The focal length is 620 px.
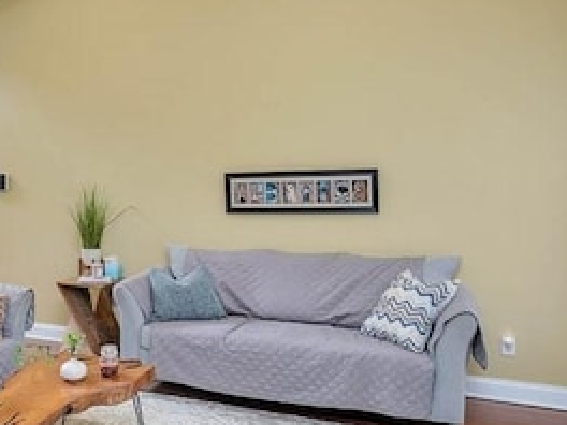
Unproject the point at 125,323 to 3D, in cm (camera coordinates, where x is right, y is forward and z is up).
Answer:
(-103, 392, -72)

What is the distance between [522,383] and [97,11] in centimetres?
410

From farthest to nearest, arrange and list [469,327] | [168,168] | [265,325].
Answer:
[168,168], [265,325], [469,327]

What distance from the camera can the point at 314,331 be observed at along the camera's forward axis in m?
3.91

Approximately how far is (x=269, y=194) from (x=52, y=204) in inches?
76.0

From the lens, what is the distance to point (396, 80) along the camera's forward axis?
4395 mm

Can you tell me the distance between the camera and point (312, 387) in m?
3.59

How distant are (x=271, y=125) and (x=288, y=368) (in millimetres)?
1825

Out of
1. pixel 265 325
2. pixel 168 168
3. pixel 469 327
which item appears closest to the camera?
pixel 469 327

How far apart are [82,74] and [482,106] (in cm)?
302

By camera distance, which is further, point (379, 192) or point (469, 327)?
point (379, 192)

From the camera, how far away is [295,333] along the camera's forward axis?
3845 mm

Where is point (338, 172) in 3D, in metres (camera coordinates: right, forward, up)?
(0.34, 4.45, 0.27)

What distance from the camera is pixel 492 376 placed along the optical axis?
4.29m

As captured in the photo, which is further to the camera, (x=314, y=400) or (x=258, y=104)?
(x=258, y=104)

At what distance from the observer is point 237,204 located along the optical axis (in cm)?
466

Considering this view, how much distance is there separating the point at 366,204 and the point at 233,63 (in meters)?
1.43

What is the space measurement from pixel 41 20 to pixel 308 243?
298 cm

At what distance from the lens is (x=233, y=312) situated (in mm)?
4343

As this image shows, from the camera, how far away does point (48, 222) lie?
16.7 feet

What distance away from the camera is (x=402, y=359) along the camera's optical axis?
3.48 metres

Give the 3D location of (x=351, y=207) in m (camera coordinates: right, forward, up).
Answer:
(0.43, 4.44, 0.03)

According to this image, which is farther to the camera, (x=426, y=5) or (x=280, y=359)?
(x=426, y=5)
